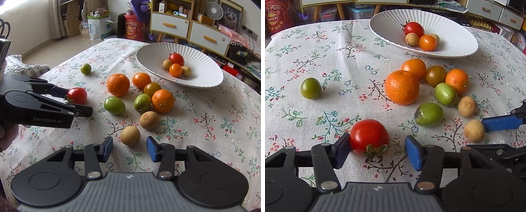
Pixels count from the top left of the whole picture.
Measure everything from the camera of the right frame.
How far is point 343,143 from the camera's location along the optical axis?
0.404ft

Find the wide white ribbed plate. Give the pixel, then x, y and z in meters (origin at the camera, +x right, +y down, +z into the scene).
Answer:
(449, 26), at (0.128, -0.180, 0.333)

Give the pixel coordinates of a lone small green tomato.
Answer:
[310, 88]

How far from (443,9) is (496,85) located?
1.130 meters

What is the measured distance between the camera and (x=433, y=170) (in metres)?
0.073

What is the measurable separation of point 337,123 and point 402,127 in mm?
73

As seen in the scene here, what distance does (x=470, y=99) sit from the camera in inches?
7.79

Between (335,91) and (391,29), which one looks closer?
(335,91)

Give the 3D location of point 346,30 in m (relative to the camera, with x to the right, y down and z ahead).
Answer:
(-0.104, -0.164, 0.318)

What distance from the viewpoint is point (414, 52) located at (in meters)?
0.226

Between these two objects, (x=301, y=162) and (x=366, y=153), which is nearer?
(x=301, y=162)

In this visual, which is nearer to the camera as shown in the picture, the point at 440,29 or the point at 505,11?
the point at 440,29

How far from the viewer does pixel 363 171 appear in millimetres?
144

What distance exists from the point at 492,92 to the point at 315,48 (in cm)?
33.3

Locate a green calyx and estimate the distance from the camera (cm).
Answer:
[375,150], 13.6 cm

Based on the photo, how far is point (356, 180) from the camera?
137mm

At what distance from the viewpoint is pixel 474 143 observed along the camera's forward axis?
17.9 centimetres

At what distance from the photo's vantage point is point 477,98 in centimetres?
23.2

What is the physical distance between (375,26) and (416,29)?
0.079 meters

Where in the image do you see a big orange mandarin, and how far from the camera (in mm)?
[402,87], 184 mm

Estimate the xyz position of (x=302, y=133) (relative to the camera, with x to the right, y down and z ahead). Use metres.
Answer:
(-0.102, 0.031, 0.158)
